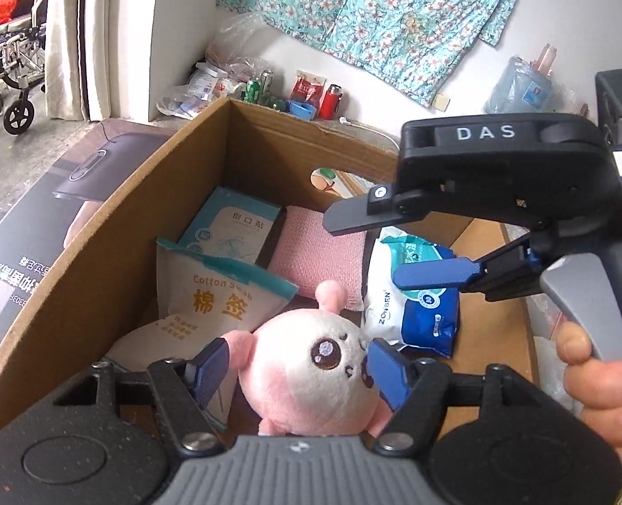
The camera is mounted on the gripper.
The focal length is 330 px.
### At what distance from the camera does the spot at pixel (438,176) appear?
0.116 m

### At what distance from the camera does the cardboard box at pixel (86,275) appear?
0.159 m

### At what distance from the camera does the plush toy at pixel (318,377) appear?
0.168 m

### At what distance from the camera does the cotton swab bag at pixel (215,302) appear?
0.226 m

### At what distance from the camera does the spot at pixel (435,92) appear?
1.521 m

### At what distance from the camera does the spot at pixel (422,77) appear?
1.471 m

